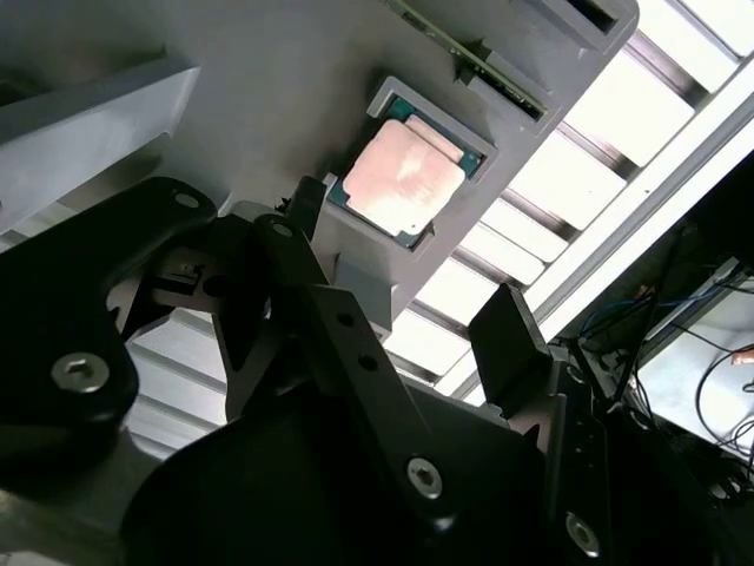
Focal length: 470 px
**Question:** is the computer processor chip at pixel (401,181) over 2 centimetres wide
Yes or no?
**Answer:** Yes.

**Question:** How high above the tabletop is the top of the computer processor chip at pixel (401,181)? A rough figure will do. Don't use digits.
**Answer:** Two centimetres.

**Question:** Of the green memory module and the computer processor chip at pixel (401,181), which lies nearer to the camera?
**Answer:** The green memory module.

